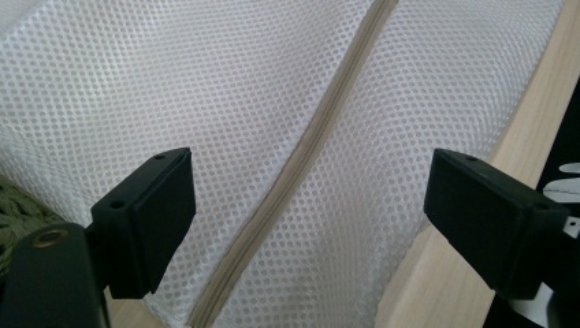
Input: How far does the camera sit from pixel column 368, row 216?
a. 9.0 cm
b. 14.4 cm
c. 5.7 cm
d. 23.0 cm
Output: b
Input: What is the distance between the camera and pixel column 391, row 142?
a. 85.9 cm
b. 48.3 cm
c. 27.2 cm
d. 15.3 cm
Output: d
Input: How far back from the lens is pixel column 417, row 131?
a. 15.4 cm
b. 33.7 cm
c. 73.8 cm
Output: a
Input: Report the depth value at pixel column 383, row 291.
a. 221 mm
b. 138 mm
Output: b
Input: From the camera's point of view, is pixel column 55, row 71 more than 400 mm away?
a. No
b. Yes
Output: a
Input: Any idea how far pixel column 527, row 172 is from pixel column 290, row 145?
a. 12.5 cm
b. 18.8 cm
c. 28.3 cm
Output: a
